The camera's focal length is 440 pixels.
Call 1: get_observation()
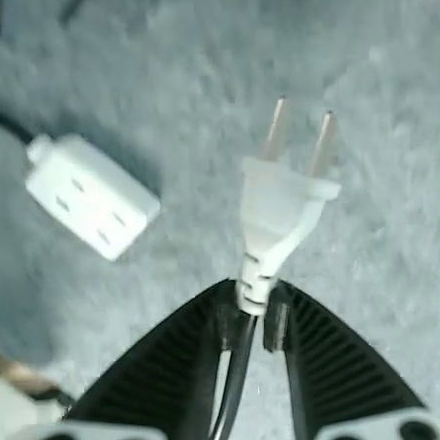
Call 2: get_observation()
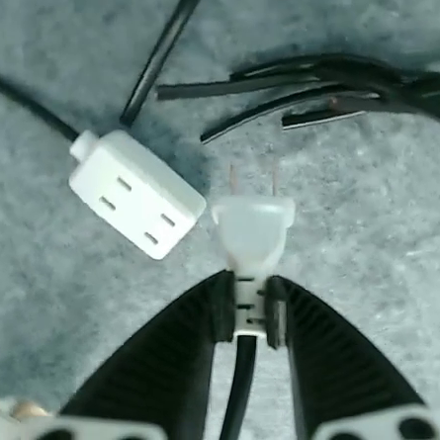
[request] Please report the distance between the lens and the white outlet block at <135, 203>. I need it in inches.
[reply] 7.0
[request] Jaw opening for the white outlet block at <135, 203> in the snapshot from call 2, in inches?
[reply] 1.3
